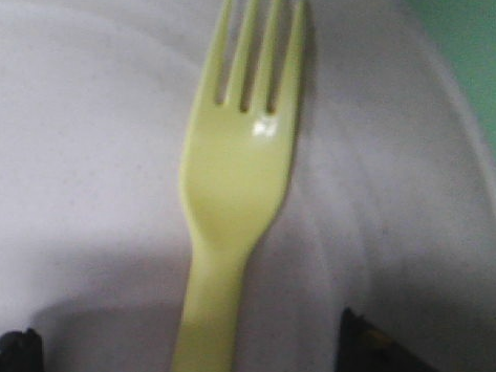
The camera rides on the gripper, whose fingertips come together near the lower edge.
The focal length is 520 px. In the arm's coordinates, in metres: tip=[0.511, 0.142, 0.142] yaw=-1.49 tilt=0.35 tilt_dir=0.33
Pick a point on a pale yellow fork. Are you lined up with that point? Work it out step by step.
Pale yellow fork: at (236, 163)
Going straight down, the gripper lands at: (192, 360)
Error right in the image ≈ 0.012 m
Error up in the image ≈ 0.045 m
Image right, in the arm's axes = (cos(yaw), sin(yaw)) = (cos(-1.49), sin(-1.49)) = (0.081, -0.997)
Image up, in the arm's axes = (-sin(yaw), cos(yaw)) = (0.997, 0.081)
Move = error right × image right + error up × image up = 0.012 × (0.081, -0.997) + 0.045 × (0.997, 0.081) = (0.046, -0.008) m
New position = tip + move = (0.511, 0.142) + (0.046, -0.008) = (0.557, 0.134) m
Distance to move = √(0.046² + (-0.008)²) = 0.047 m
Lined up (within 0.02 m)? 0.047 ≥ 0.02, so no
